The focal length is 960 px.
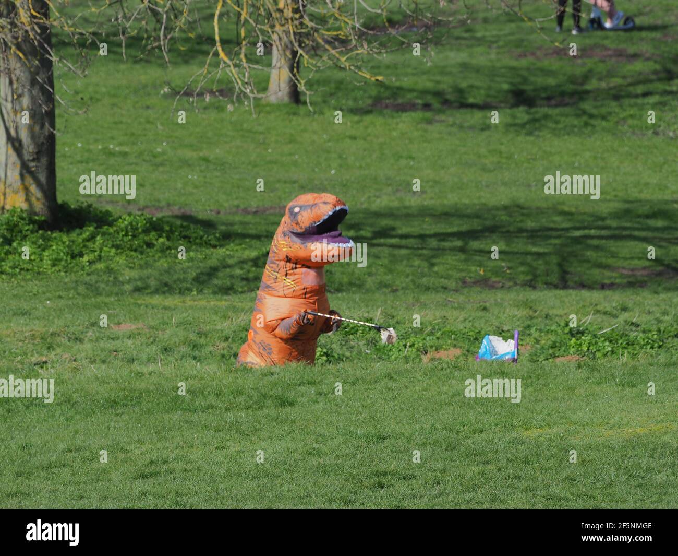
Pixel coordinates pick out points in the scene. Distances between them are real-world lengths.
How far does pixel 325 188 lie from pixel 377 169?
115 inches

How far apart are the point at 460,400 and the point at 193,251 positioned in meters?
9.69

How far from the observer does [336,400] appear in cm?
949

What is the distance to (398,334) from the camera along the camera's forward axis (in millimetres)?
12203

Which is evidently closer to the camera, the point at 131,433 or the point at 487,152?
the point at 131,433

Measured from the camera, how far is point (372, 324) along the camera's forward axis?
10227 millimetres

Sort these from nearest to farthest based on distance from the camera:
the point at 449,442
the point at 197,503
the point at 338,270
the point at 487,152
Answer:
the point at 197,503 → the point at 449,442 → the point at 338,270 → the point at 487,152

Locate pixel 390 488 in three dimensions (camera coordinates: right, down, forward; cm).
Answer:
(38, 156, 714)

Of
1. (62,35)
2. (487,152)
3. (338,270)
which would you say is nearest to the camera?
(338,270)

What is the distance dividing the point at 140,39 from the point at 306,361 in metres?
30.2

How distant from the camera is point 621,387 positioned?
990cm

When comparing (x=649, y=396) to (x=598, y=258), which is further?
(x=598, y=258)

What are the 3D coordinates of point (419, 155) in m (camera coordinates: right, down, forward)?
(2.35, -3.58, 28.25)

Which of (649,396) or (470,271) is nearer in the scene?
(649,396)

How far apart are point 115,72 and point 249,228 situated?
695 inches

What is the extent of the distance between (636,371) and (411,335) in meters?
2.84

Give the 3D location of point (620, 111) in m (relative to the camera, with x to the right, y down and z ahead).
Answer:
(9.26, -5.46, 31.69)

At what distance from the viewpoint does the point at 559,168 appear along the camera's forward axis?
89.1ft

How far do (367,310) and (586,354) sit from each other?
3.40 meters

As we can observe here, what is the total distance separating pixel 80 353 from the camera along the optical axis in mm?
11547

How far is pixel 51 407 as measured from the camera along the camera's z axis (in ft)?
30.8

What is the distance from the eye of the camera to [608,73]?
113 ft

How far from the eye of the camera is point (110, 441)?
8.34 m
